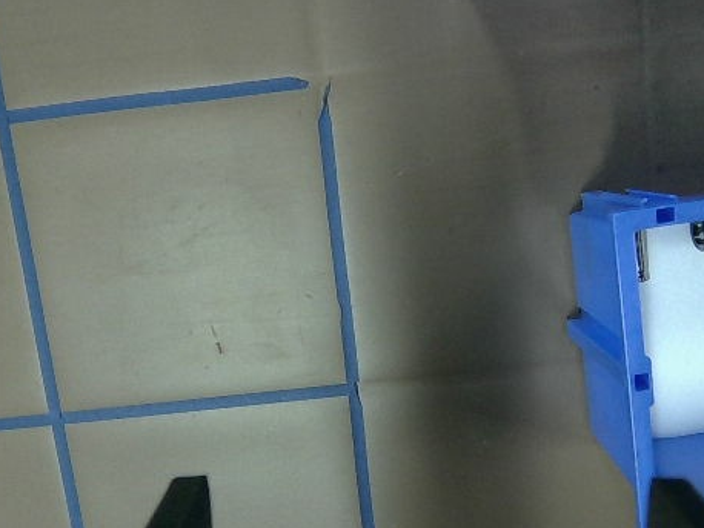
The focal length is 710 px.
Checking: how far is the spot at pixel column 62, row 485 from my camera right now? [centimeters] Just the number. 58.0
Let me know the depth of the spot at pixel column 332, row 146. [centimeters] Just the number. 52.8
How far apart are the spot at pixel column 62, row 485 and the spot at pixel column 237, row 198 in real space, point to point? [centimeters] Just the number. 27.8
